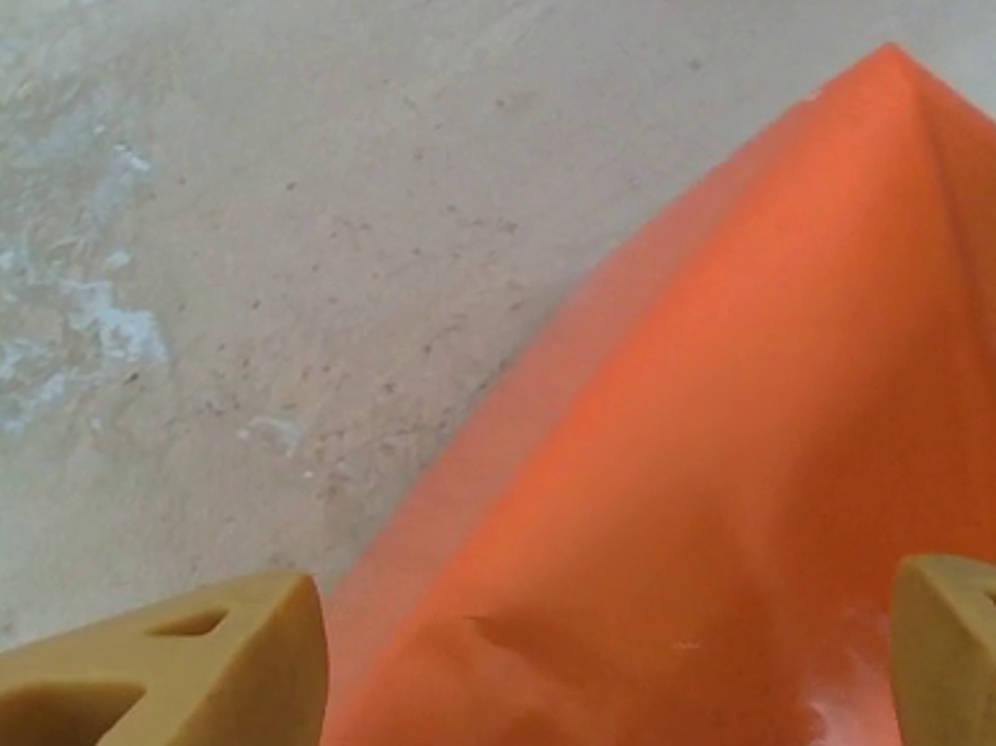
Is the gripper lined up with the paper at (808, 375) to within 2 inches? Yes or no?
Yes
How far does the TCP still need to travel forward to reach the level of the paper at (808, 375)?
Approximately 1.0 inches.
